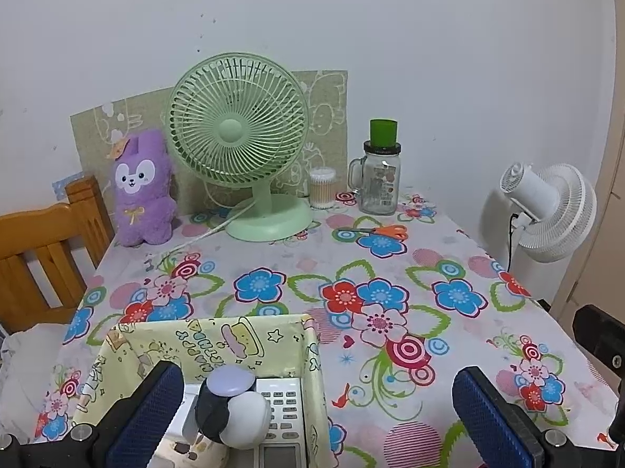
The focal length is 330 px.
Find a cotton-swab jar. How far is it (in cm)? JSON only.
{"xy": [322, 188], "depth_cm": 64.7}
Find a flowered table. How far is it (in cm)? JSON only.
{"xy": [417, 319], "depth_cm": 40.1}
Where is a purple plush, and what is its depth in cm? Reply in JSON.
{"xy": [143, 189], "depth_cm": 53.2}
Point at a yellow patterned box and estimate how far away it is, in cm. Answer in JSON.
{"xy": [254, 343], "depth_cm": 28.5}
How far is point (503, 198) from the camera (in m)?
0.870
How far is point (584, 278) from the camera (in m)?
1.035
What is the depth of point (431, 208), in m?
0.666
